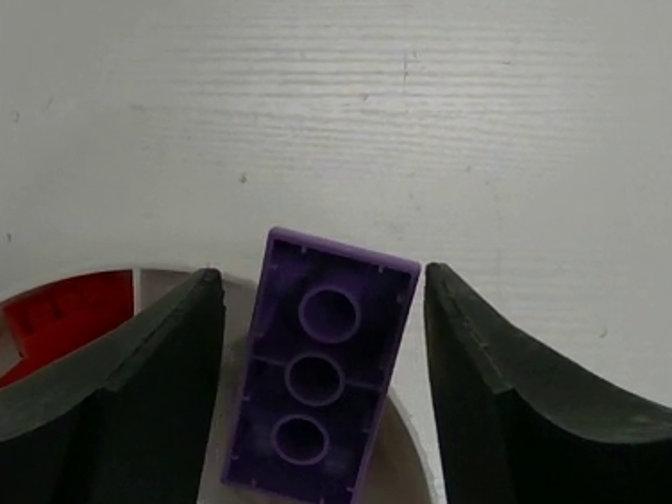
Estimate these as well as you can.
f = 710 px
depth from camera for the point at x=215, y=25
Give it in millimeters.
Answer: About 258 millimeters.
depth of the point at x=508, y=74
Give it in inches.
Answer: About 10.7 inches.
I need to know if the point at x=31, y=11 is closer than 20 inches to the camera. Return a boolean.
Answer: True
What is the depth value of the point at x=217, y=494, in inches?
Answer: About 6.3 inches.
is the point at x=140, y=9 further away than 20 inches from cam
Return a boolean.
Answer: False
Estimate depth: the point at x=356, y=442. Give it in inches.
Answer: About 6.0 inches.
